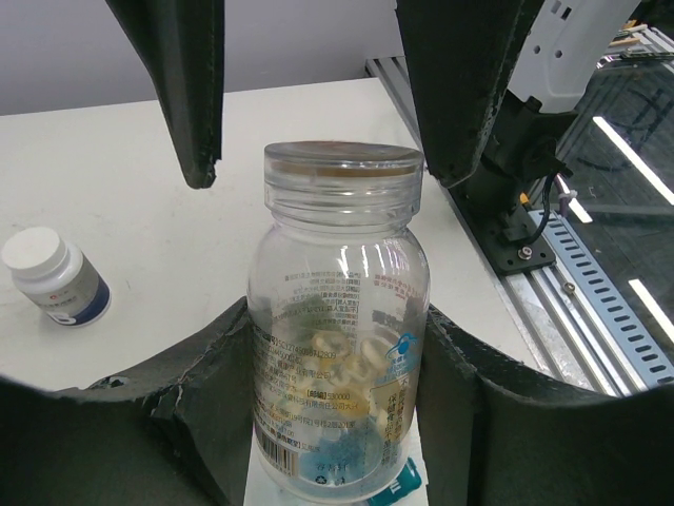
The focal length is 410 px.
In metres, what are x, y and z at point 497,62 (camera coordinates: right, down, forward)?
(0.040, -0.048, 0.102)

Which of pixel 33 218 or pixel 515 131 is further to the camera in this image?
pixel 33 218

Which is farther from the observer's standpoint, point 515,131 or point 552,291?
point 552,291

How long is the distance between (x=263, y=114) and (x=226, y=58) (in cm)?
11.7

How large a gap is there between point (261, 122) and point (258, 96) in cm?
5.8

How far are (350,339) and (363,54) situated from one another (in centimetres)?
63.2

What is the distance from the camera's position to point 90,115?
519 mm

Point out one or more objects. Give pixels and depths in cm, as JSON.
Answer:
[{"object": "white bottle", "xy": [53, 276], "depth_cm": 30.6}]

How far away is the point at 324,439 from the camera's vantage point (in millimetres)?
108

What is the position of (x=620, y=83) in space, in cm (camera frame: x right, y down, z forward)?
(44.8, -27.4, 64.5)

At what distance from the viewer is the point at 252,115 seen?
21.19 inches

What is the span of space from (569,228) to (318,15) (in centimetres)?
43.2

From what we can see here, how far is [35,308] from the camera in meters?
0.364

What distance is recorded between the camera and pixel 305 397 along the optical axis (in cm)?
10.4

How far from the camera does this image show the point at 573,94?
13.00 inches

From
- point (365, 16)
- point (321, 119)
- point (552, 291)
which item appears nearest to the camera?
point (552, 291)

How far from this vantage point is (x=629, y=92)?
24.93 inches

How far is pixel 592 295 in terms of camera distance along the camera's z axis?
16.31 inches
